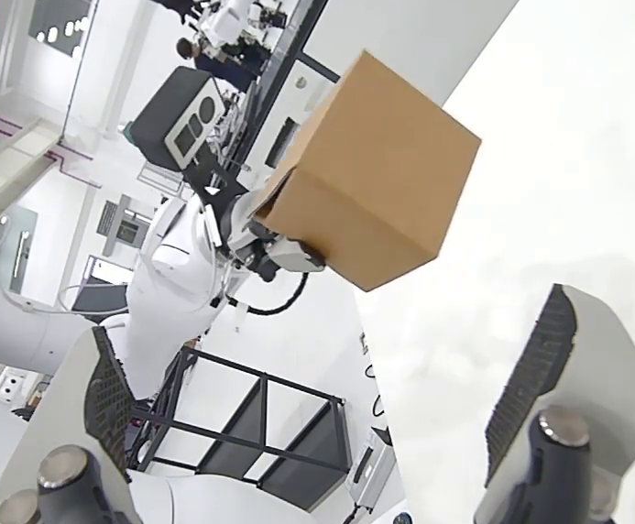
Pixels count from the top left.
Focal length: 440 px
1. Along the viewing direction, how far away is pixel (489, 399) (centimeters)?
Pixel (489, 399) sits about 38.6 cm away.
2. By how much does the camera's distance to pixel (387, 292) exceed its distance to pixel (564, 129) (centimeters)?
Just about 17.8 cm.
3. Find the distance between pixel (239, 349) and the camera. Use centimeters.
361.7 cm.
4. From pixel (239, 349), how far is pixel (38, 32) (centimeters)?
About 527.0 cm apart.
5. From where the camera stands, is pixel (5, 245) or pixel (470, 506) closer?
That would be pixel (470, 506).
